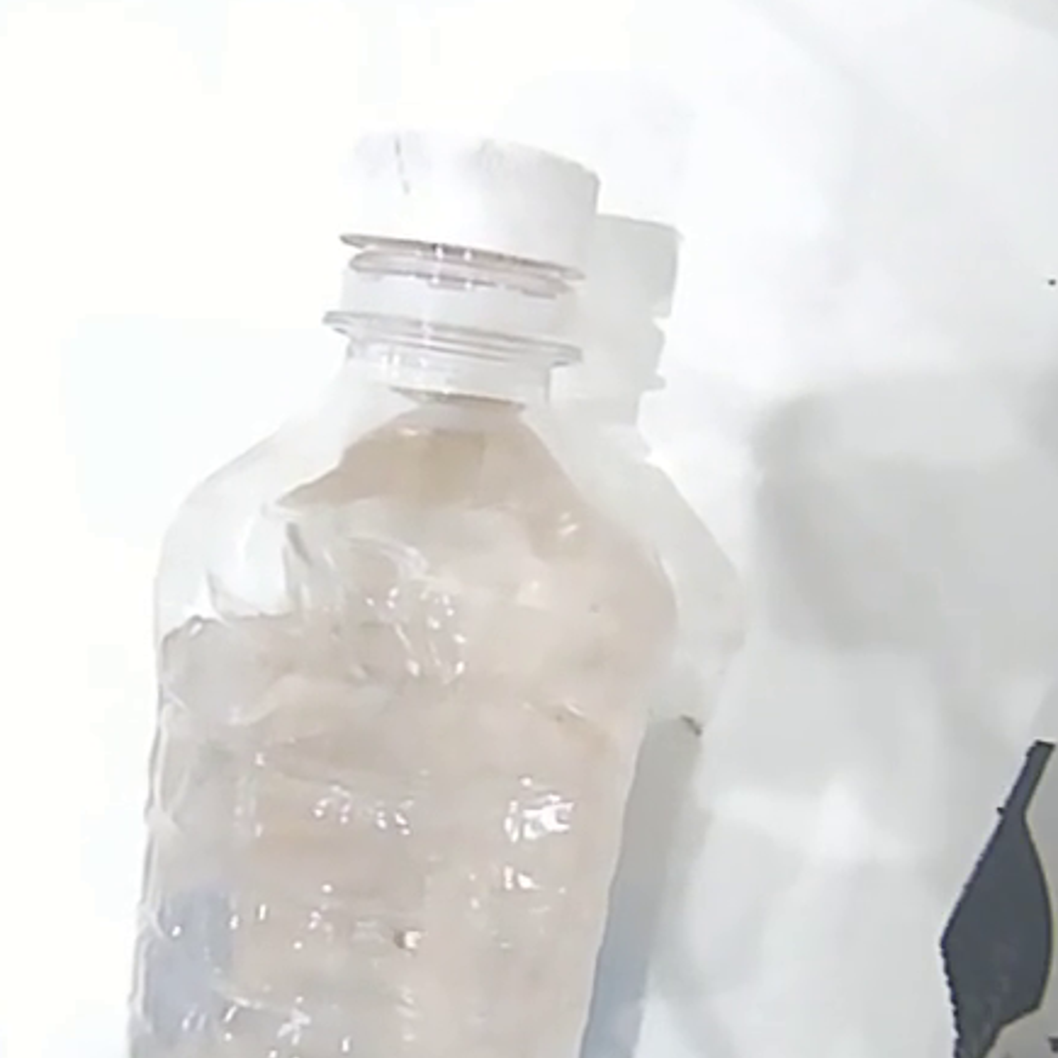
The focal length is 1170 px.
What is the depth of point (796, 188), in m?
0.15
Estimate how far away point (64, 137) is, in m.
0.18
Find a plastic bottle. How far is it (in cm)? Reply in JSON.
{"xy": [414, 648], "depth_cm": 13.6}
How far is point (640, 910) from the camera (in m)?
0.19
